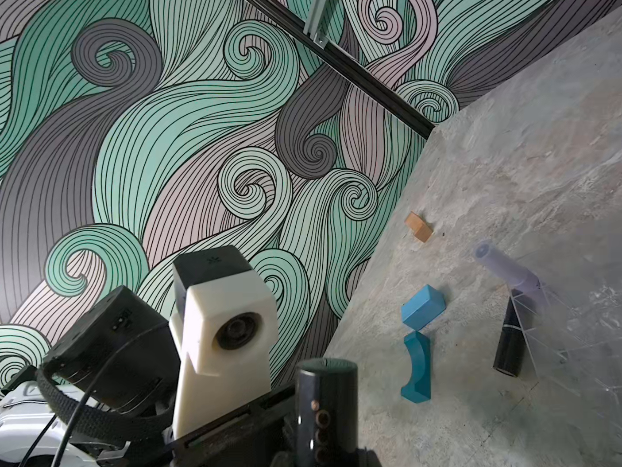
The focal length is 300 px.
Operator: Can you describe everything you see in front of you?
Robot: A patterned surface with swirling green, grey and pale pink waves meets a mottled grey surface along a slanted edge. On the grey surface are a small orange-brown block, two blue blocks, a black cylinder, and a pale purple cylinder beside some clear plastic. Black and white mechanical parts with cables fill the lower left.
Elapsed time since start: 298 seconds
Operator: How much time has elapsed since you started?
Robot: 298 seconds
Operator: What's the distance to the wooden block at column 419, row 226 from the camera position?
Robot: 0.472 m
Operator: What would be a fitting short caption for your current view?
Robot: Small blocks beside a swirling wave pattern
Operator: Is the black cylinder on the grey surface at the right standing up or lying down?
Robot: It is lying down on its side.
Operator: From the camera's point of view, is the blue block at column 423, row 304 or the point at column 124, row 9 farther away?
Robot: the point at column 124, row 9
